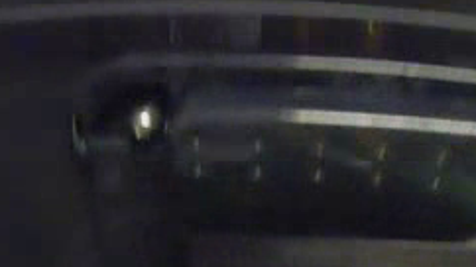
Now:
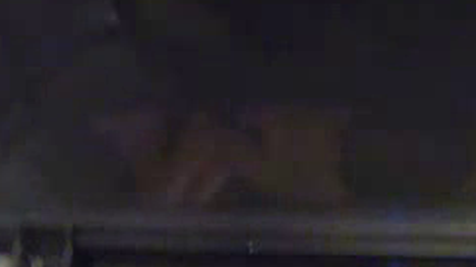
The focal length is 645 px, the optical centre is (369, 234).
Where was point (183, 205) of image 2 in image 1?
out of view
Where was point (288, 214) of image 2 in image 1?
out of view
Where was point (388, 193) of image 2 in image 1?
out of view
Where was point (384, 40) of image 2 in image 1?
out of view
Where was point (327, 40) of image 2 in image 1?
out of view
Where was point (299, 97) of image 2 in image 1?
out of view
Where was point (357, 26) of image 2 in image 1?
out of view
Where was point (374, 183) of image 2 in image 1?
out of view
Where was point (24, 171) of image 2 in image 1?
out of view
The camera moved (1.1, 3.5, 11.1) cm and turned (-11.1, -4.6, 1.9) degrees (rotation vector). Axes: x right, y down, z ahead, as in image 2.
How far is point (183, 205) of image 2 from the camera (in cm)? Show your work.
Same point in image 1: out of view, so can't triangulate
Depth by eye ≈ 20.5 cm
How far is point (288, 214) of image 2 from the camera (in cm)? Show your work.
Same point in image 1: out of view, so can't triangulate
Depth by eye ≈ 20.9 cm
